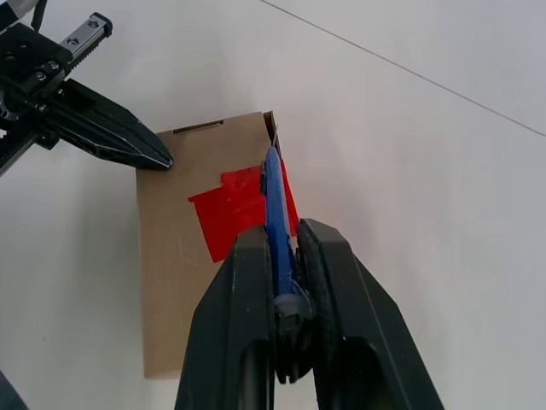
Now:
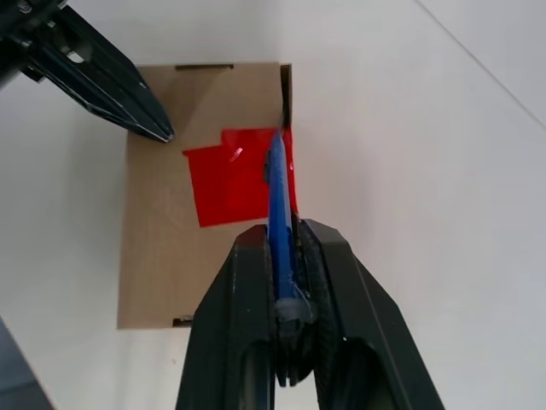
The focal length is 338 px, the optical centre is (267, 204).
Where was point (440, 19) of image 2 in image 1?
[384, 55]
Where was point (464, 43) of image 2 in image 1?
[410, 68]
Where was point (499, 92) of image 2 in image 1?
[454, 98]
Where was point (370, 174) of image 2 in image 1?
[361, 188]
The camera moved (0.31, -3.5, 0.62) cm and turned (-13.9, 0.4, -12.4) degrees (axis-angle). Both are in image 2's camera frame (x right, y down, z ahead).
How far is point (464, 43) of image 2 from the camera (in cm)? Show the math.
Match in image 1: (410, 68)
Lens distortion: small
Corrected for the turn = (410, 68) rotated by (13.9, -0.4, 12.4) degrees = (464, 2)
Disparity in y = 2 − 43 = -41 px
Pixels from centre = 2 − 204 = -202 px
Depth = (focal length × move down − pixels from centre × move ahead) ÷ disparity = (338 × (-3.5) − (-202) × 0.62) ÷ (-41) = (-1183 − (-125.24)) ÷ (-41) = -1057.76 ÷ (-41) = 25.8 cm
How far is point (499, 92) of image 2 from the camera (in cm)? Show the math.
Match in image 1: (454, 98)
Lens distortion: small
Corrected for the turn = (454, 98) rotated by (13.9, -0.4, 12.4) degrees = (499, 49)
Disparity in y = 49 − 92 = -43 px
Pixels from centre = 49 − 204 = -155 px
Depth = (focal length × move down − pixels from centre × move ahead) ÷ disparity = (338 × (-3.5) − (-155) × 0.62) ÷ (-43) = (-1183 − (-96.1)) ÷ (-43) = -1086.9 ÷ (-43) = 25.3 cm
